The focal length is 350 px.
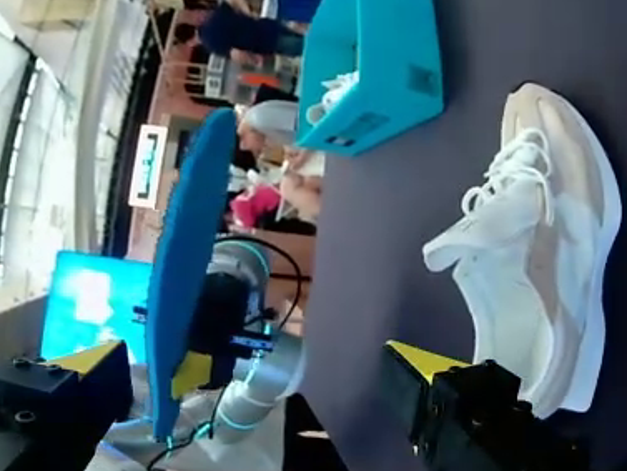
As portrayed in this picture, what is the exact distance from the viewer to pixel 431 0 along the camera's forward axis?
0.465 meters

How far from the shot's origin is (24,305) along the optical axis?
419.3cm

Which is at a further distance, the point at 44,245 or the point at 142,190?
the point at 142,190

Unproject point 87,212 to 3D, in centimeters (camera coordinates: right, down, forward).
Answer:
(-397.5, -38.7, 526.8)

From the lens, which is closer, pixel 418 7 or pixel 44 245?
pixel 418 7

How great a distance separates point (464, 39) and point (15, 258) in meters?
6.491

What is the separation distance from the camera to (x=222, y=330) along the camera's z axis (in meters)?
0.311

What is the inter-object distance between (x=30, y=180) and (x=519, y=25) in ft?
21.403

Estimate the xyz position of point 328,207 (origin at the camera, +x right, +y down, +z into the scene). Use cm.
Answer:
(4.1, -7.7, 95.5)

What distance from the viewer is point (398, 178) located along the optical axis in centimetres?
59.5

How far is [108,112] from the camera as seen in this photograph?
5.670m

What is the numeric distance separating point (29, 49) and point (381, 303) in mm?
6873

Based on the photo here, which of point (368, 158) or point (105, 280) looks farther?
point (105, 280)

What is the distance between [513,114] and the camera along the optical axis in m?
0.260

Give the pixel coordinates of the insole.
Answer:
(190, 253)

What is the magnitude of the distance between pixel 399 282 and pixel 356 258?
19.1 centimetres

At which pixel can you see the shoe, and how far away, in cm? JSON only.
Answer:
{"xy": [541, 260], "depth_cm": 19.0}

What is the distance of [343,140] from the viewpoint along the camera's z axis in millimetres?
679

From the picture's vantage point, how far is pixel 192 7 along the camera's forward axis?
16.789ft
